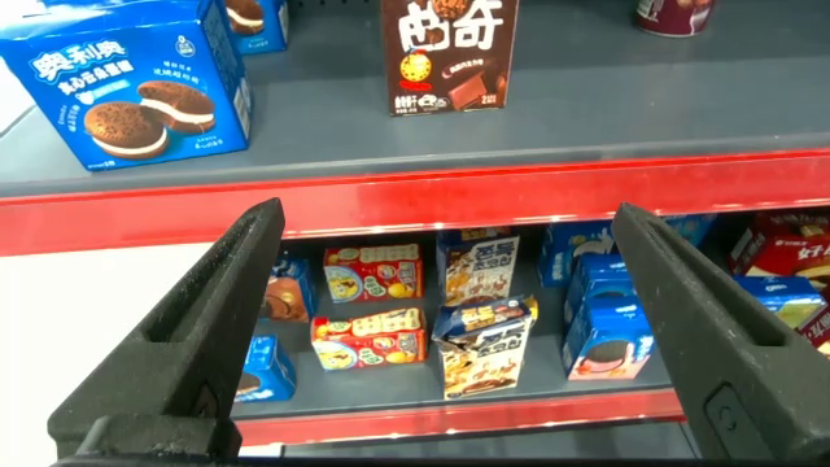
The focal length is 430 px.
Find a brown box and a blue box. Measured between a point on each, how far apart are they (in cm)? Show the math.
Brown box: pixel (448, 55), depth ~ 29.4 cm
Blue box: pixel (130, 78), depth ~ 25.9 cm
Offset across the image ~ 19.5 cm
Depth offset = 29.4 - 25.9 = 3.5 cm
Distance = sqrt(offset across the image**2 + depth offset**2) = sqrt(19.5**2 + 3.5**2) = 19.8 cm
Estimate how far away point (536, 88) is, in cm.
35.1
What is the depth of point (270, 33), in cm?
41.1
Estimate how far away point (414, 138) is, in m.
0.305
